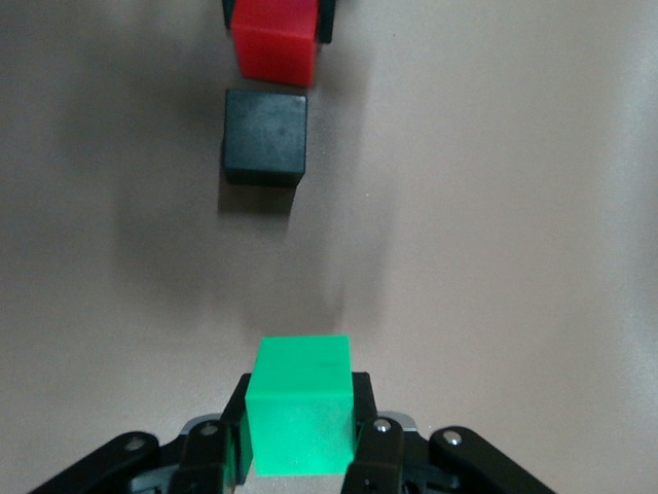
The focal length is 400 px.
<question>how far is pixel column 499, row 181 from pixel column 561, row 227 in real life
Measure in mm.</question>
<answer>48 mm.</answer>
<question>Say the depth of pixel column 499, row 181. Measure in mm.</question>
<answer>225 mm.</answer>
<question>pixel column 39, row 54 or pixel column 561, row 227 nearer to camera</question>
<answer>Pixel column 39, row 54.</answer>
